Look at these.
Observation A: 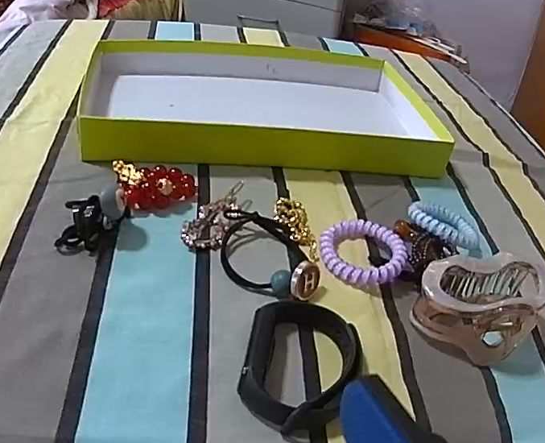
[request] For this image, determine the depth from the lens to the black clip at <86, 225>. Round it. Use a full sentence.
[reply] The black clip at <86, 225> is at a depth of 0.25 meters.
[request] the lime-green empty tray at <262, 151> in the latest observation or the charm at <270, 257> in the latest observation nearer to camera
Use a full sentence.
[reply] Of the lime-green empty tray at <262, 151> in the latest observation and the charm at <270, 257> in the latest observation, the shallower in depth is the charm.
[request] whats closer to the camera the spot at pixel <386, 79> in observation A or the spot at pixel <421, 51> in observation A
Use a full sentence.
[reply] The spot at pixel <386, 79> in observation A and the spot at pixel <421, 51> in observation A differ in depth, and the closer of them is the spot at pixel <386, 79> in observation A.
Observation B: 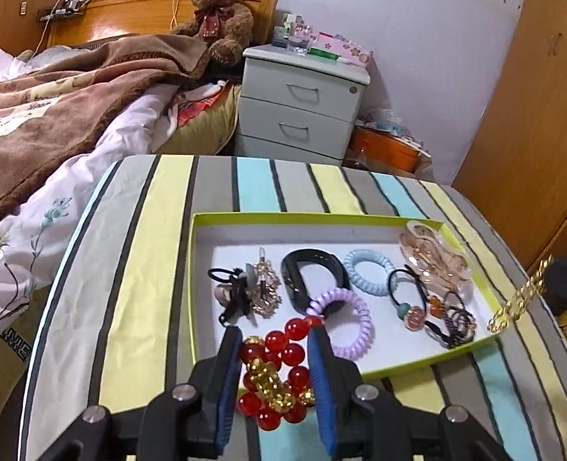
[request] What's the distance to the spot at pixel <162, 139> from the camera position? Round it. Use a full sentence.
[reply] The spot at pixel <162, 139> has a depth from the camera of 0.68 meters.
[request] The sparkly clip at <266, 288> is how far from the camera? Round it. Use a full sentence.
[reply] From where the picture was taken, the sparkly clip at <266, 288> is about 0.23 meters away.
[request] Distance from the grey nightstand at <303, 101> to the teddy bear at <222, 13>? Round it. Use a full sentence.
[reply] The actual distance between the teddy bear at <222, 13> and the grey nightstand at <303, 101> is close to 0.49 meters.
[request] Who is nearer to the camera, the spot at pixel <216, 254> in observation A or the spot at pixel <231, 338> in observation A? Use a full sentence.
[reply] Between the spot at pixel <216, 254> in observation A and the spot at pixel <231, 338> in observation A, the one closer to the camera is the spot at pixel <231, 338> in observation A.
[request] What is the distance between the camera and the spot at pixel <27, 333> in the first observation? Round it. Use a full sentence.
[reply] The picture puts the spot at pixel <27, 333> in the first observation at a depth of 0.20 meters.
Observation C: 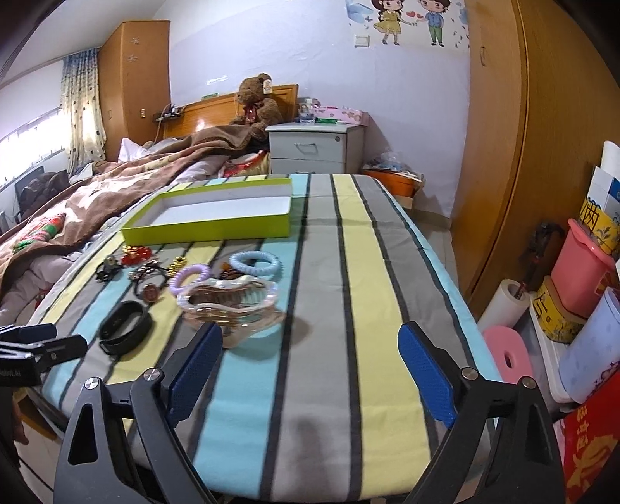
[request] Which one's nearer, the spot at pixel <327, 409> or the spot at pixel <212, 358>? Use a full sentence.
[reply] In this photo, of the spot at pixel <327, 409> and the spot at pixel <212, 358>, the one closer to the camera is the spot at pixel <212, 358>.
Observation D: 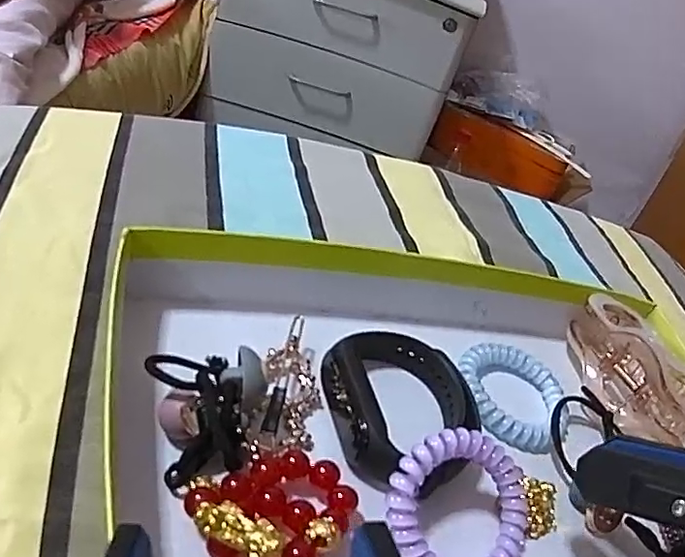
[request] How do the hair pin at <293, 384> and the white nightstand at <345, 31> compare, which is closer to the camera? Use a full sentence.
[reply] Out of the hair pin at <293, 384> and the white nightstand at <345, 31>, closest to the camera is the hair pin.
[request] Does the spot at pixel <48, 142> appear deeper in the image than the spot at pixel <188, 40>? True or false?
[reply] False.
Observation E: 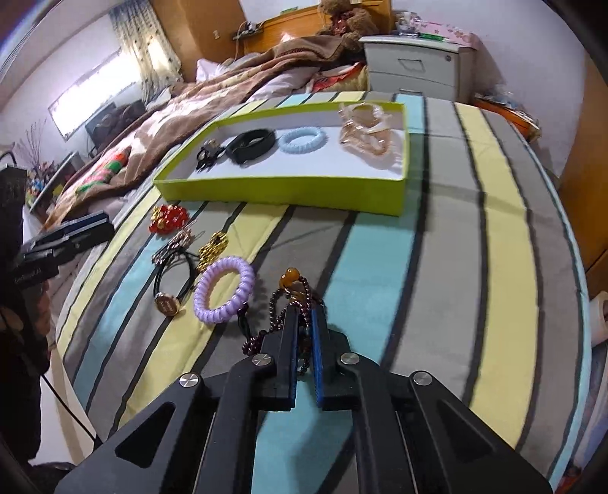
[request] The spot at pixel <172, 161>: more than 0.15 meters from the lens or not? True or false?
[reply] True.
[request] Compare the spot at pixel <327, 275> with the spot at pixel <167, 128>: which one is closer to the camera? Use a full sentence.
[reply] Of the spot at pixel <327, 275> and the spot at pixel <167, 128>, the one in front from the camera's view is the spot at pixel <327, 275>.
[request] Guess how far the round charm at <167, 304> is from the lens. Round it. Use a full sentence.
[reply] In this image, the depth of the round charm at <167, 304> is roughly 0.15 meters.
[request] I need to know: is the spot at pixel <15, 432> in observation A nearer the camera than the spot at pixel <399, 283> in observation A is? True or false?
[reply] True.
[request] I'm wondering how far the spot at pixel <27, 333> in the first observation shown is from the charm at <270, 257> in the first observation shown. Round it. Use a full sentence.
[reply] The charm at <270, 257> in the first observation shown and the spot at pixel <27, 333> in the first observation shown are 0.14 meters apart.
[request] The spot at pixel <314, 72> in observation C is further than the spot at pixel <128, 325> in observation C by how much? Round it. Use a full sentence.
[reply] Taking the spot at pixel <128, 325> in observation C as the reference, the spot at pixel <314, 72> in observation C is farther away by 1.01 meters.
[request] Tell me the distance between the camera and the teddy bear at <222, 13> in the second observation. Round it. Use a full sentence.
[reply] Seen from the camera, the teddy bear at <222, 13> in the second observation lies at a depth of 0.89 meters.
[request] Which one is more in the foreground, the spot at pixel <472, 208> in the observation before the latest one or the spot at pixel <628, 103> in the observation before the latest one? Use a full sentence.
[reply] Of the spot at pixel <628, 103> in the observation before the latest one and the spot at pixel <472, 208> in the observation before the latest one, the one nearer the lens is the spot at pixel <472, 208> in the observation before the latest one.
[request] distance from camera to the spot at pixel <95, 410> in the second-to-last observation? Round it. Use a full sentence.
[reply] The camera is separated from the spot at pixel <95, 410> in the second-to-last observation by 0.18 meters.
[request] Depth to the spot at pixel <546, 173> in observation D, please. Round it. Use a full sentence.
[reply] The distance between the lens and the spot at pixel <546, 173> in observation D is 1.22 meters.
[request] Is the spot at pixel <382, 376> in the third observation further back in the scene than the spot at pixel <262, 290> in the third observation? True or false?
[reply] False.
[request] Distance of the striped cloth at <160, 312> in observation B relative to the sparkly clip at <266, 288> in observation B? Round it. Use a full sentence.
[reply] The segment joining the sparkly clip at <266, 288> in observation B and the striped cloth at <160, 312> in observation B has a length of 0.08 meters.
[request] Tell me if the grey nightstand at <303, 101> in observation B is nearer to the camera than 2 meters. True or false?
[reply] True.
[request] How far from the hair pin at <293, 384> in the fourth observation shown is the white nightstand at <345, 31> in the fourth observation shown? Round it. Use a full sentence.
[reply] The 3D distance between the white nightstand at <345, 31> in the fourth observation shown and the hair pin at <293, 384> in the fourth observation shown comes to 0.82 meters.
